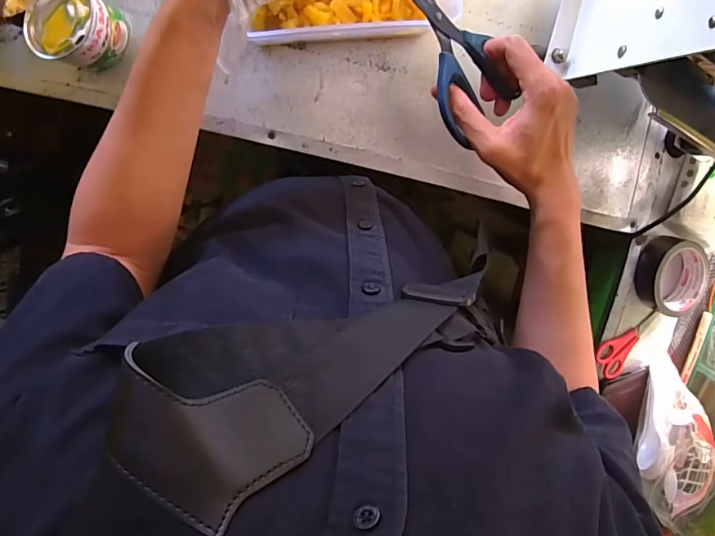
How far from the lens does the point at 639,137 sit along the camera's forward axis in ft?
1.730

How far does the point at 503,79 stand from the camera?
1.317 feet

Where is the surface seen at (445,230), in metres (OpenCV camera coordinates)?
(0.226, -0.094, 1.289)

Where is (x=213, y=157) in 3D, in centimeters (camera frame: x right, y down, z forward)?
(-38.9, -29.4, 130.0)

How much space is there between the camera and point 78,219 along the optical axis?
1.131ft

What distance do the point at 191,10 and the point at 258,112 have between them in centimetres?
20.1

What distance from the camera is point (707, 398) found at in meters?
0.606

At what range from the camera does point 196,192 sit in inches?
52.22

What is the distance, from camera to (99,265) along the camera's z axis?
0.324 meters

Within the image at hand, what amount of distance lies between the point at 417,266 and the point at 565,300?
13.9cm

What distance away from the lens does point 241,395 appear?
8.03 inches

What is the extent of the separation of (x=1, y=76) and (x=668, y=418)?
904 mm

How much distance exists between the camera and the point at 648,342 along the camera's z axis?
1.993 feet

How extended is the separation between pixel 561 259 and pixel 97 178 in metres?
0.373

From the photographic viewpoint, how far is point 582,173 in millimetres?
528

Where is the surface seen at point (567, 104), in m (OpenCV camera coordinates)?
(0.173, -0.125, 0.368)
